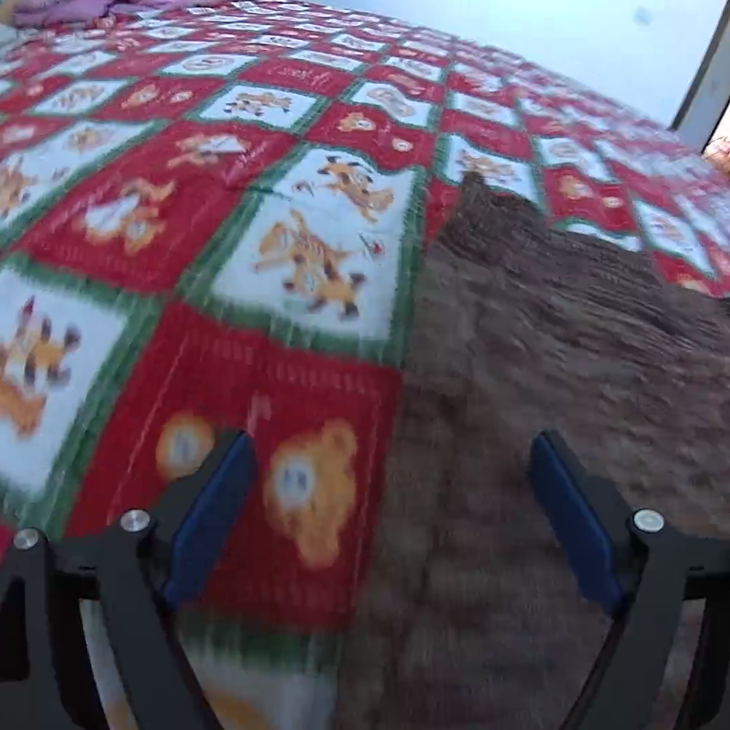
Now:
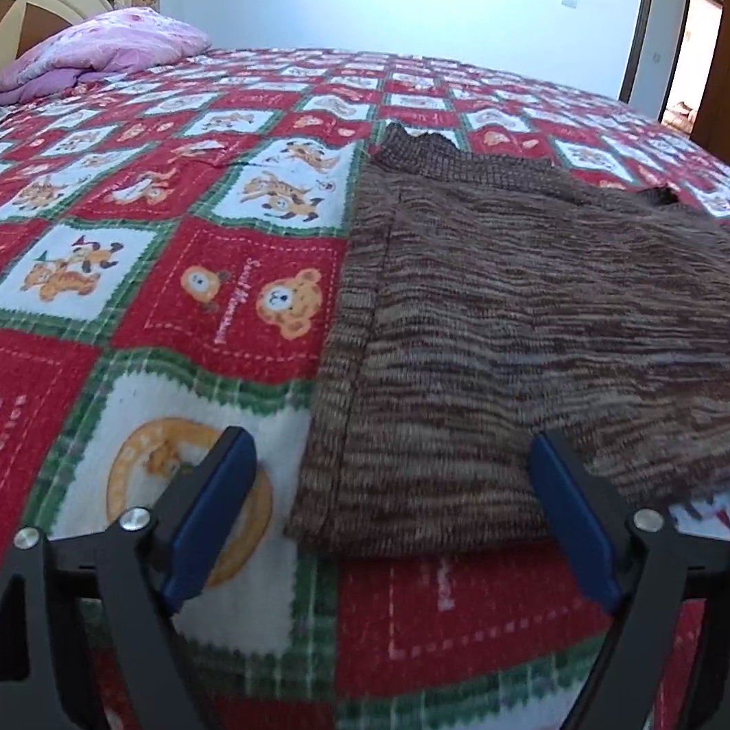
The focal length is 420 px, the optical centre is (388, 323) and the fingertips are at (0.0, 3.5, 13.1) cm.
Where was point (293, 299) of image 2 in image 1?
[316, 487]
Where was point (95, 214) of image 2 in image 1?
[55, 255]
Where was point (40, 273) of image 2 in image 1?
out of view
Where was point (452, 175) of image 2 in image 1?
[541, 272]
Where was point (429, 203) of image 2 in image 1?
[515, 341]
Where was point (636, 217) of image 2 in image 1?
[726, 360]
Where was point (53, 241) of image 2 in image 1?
out of view
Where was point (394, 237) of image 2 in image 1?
[470, 429]
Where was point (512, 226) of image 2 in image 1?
[607, 378]
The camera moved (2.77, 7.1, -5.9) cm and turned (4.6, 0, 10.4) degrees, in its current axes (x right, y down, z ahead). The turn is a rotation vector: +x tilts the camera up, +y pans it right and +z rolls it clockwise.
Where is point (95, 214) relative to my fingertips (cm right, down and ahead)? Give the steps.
Same point in image 1: (55, 255)
Lens distortion: too large to triangulate
Estimated depth ≈ 19.5 cm
Right of the camera ≈ -17.0 cm
Down from the camera ≈ -6.4 cm
From the fingertips = (right, down, depth) - fingertips = (-17.0, -6.4, 19.5) - (0.0, 3.5, 13.1) = (-17.0, -9.9, 6.4) cm
If I closed now, would that point be between the fingertips? no
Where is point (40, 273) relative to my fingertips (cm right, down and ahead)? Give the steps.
Same point in image 1: out of view, so can't triangulate
Estimated depth ≈ 14.7 cm
Right of the camera ≈ -16.4 cm
Down from the camera ≈ -2.4 cm
From the fingertips = (right, down, depth) - fingertips = (-16.4, -2.4, 14.7) - (0.0, 3.5, 13.1) = (-16.4, -5.9, 1.6) cm
If I closed now, would that point be between the fingertips? no
